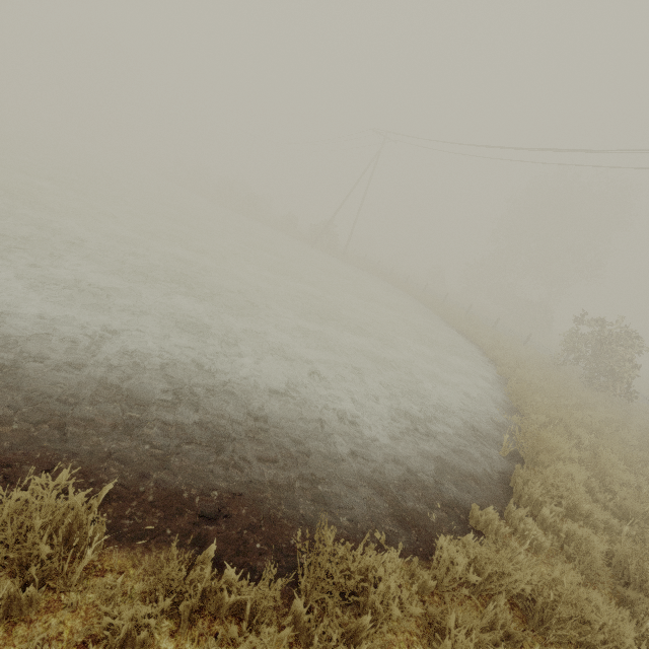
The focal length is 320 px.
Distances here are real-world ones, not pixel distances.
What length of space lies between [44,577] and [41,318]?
13.8ft

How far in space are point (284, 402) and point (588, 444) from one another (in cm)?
799

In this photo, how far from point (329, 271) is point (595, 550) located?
800 inches

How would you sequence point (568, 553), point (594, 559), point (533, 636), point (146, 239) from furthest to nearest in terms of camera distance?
1. point (146, 239)
2. point (568, 553)
3. point (594, 559)
4. point (533, 636)

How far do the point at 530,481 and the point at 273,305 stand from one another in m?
7.91

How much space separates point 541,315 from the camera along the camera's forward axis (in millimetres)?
34312

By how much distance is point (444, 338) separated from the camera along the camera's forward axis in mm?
16188

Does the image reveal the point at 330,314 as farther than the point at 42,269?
Yes

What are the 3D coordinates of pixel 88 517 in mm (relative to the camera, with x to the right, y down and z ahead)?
(-1826, 1496, 2514)

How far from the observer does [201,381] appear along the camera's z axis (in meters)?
5.04

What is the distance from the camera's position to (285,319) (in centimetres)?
964

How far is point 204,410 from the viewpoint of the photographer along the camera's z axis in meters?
4.44

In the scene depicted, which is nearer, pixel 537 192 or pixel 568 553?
pixel 568 553

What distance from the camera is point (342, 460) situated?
4.55 meters

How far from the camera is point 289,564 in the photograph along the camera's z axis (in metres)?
2.92

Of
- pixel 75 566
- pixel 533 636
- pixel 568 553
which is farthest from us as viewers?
pixel 568 553

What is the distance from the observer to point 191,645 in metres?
2.16

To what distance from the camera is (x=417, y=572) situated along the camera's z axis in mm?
3117

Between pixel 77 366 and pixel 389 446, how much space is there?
4711mm

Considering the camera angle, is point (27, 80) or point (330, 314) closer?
point (330, 314)

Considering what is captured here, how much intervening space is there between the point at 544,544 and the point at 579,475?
106 inches

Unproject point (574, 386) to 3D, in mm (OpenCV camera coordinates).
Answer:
(10953, 2733, 14219)

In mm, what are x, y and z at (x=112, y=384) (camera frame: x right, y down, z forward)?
(-2759, 784, 4215)
